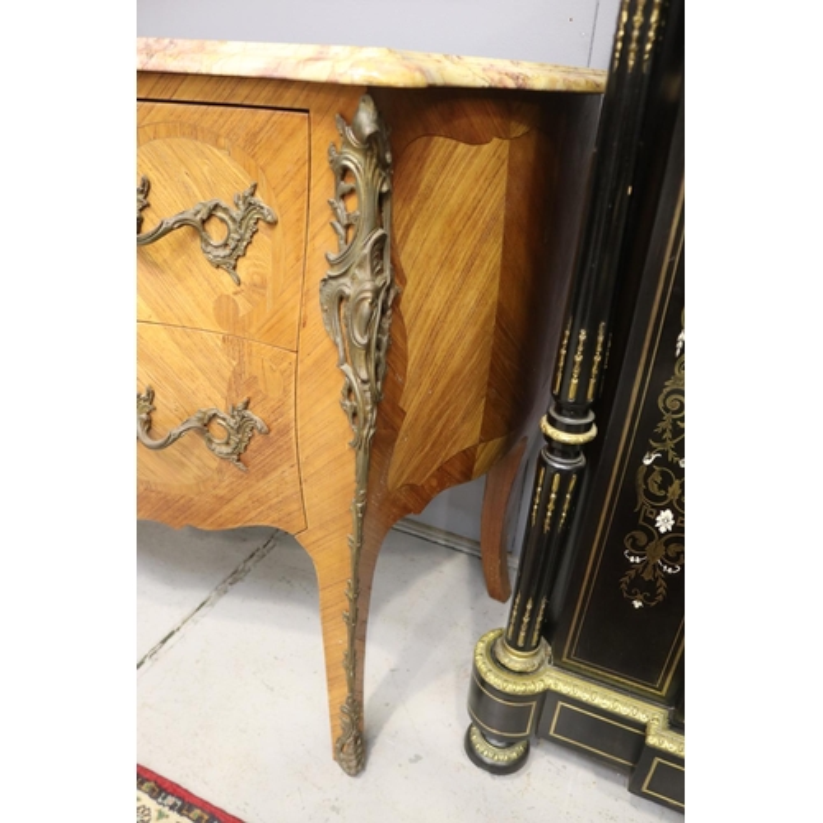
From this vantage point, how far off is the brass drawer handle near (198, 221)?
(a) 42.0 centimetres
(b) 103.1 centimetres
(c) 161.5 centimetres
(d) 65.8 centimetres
b
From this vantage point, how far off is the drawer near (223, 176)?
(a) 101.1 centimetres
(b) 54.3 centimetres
a
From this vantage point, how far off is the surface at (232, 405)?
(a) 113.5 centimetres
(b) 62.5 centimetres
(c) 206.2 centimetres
a
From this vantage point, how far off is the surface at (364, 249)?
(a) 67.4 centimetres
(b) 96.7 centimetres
b
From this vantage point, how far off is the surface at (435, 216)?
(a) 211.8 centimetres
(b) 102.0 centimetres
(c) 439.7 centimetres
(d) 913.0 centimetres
b
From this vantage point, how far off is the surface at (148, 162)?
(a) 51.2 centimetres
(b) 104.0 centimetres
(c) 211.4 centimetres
b
